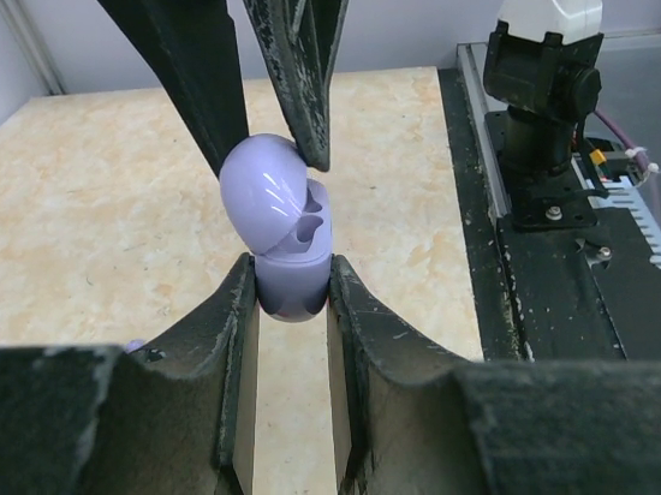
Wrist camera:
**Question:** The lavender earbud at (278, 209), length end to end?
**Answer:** roughly 49 millimetres

